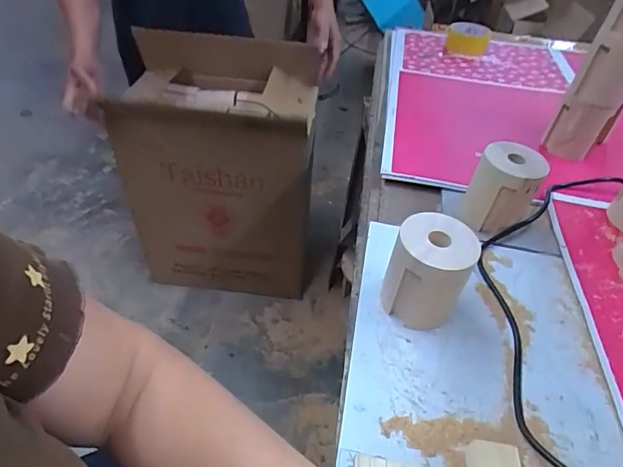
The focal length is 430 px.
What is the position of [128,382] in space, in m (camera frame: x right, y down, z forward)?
(-0.116, 0.094, 0.273)

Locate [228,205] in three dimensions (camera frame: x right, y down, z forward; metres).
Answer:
(-0.218, -0.074, 1.142)

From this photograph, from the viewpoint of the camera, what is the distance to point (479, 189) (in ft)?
1.91

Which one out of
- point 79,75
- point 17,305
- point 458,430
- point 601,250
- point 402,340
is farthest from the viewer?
point 79,75

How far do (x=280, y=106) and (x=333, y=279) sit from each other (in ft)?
1.92

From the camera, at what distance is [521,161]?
1.812 ft

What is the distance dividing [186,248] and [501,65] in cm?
97.2

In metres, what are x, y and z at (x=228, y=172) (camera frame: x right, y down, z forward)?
(-0.199, -0.148, 1.042)

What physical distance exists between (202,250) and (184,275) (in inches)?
5.11

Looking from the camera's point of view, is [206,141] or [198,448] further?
[206,141]

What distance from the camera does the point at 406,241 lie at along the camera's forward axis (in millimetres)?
414

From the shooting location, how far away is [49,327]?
22.1 centimetres

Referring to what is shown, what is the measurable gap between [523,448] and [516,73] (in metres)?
0.99

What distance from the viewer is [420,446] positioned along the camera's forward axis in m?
0.38

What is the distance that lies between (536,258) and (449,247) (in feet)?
0.72

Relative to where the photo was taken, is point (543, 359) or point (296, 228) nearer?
point (543, 359)

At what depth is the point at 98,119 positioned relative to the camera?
906 mm

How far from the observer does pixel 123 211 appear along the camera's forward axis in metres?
1.63

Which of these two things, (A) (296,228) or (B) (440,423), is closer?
(B) (440,423)

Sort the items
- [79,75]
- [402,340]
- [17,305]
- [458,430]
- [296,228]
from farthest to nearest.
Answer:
[296,228]
[79,75]
[402,340]
[458,430]
[17,305]

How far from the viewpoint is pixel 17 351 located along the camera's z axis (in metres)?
0.20

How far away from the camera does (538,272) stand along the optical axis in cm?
55.4

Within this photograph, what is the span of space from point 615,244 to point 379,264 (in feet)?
1.16
